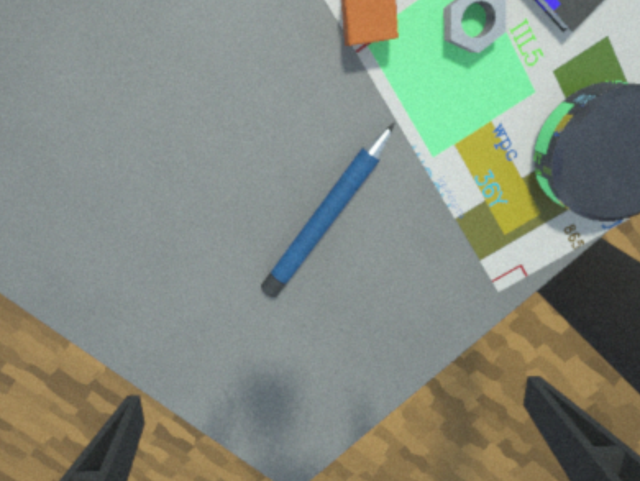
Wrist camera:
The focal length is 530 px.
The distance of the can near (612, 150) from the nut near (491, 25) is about 106 millimeters.
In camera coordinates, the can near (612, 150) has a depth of 337 millimeters.
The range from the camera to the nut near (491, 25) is 329 millimeters.
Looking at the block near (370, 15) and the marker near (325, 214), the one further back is the marker.
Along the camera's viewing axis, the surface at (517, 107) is 359 millimeters out.
